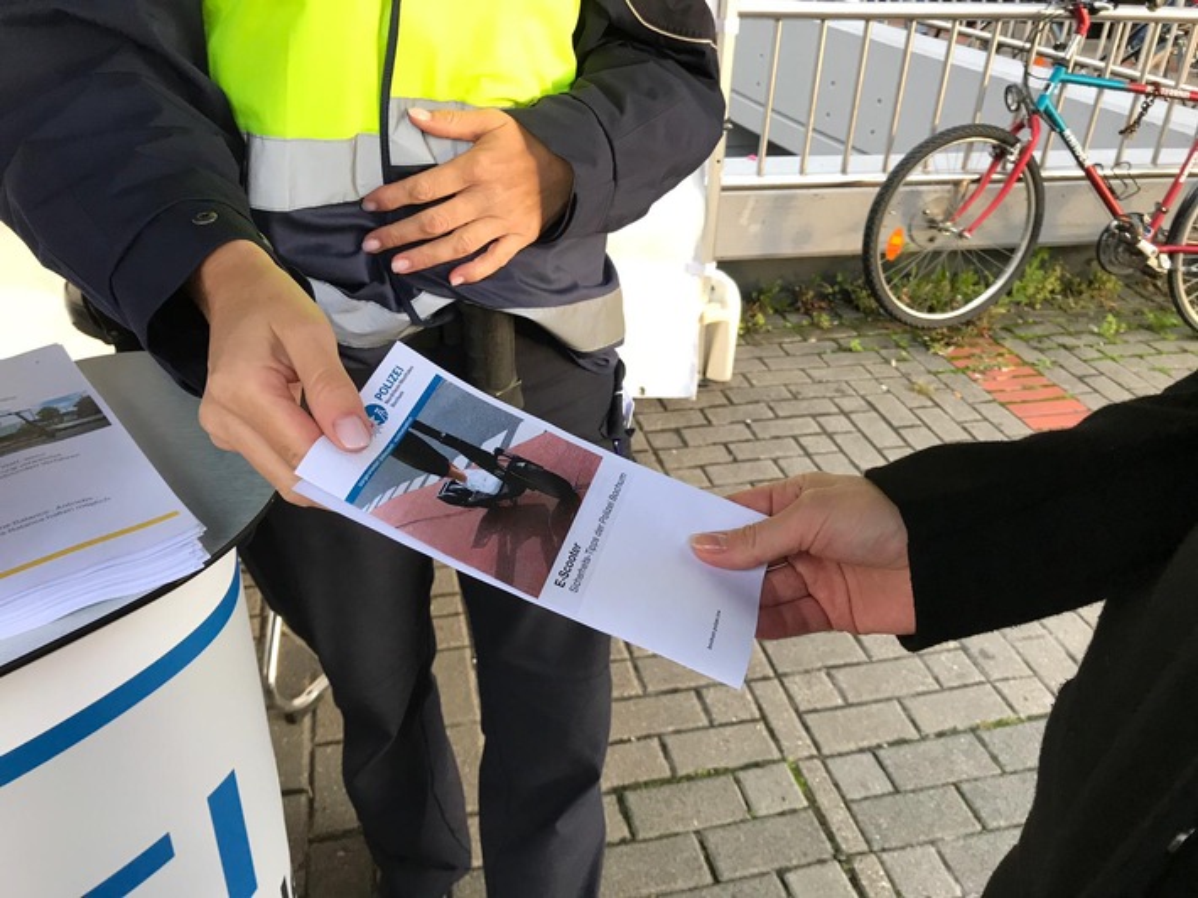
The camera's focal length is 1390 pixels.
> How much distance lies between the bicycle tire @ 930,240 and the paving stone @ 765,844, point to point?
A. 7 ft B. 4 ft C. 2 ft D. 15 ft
A
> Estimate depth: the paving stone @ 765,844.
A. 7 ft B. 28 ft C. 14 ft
A
